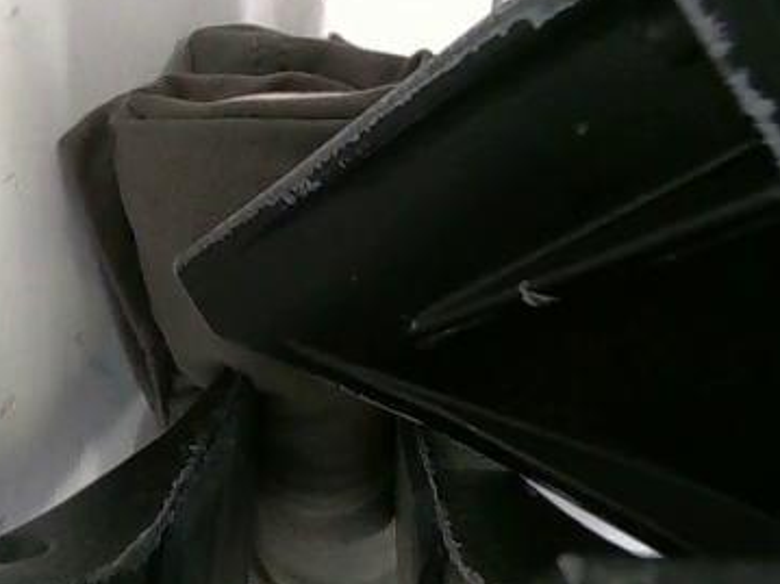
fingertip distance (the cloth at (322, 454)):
2.2 cm
